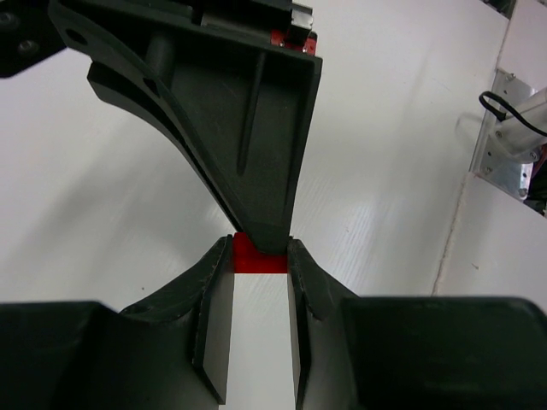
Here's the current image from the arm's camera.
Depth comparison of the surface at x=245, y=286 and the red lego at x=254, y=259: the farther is the surface at x=245, y=286.
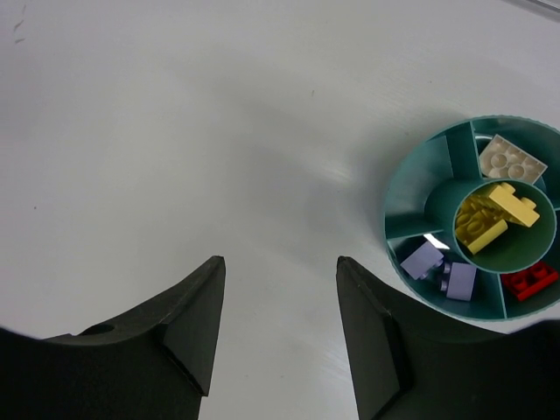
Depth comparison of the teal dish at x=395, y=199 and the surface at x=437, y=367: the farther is the teal dish at x=395, y=199.
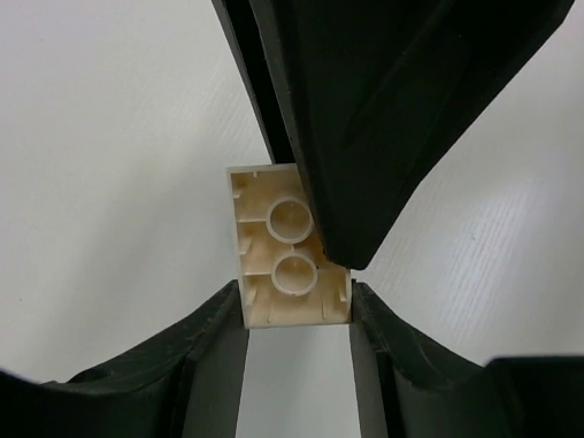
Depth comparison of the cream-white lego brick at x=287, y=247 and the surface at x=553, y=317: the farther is the surface at x=553, y=317.
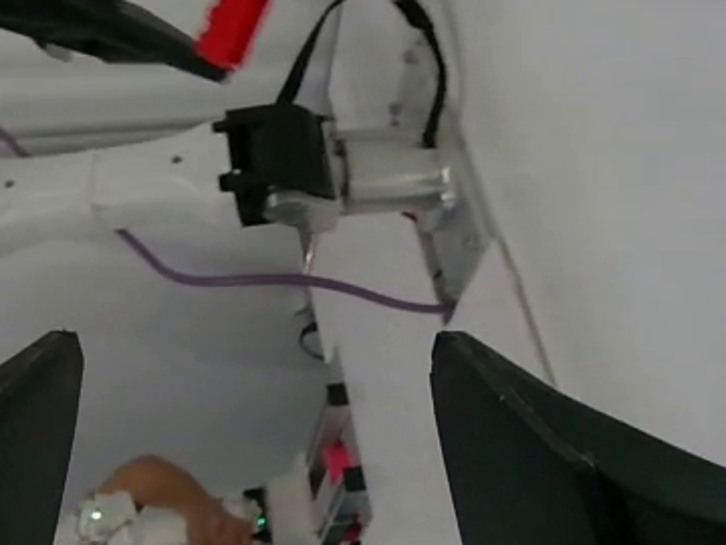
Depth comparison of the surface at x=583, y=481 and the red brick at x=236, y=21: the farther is the red brick at x=236, y=21.
